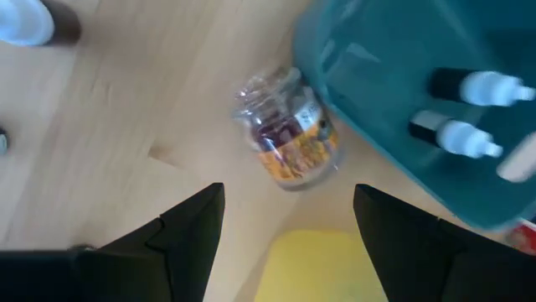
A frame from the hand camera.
- approach-axis distance from the gripper tips to the teal tray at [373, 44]: 0.069m
- the teal tray lateral offset relative to the gripper: 0.049m to the right
- Euclidean distance to the spice jar at [291, 133] from fingertips: 0.027m
- Tool tip up/down in camera frame to the teal tray: Up
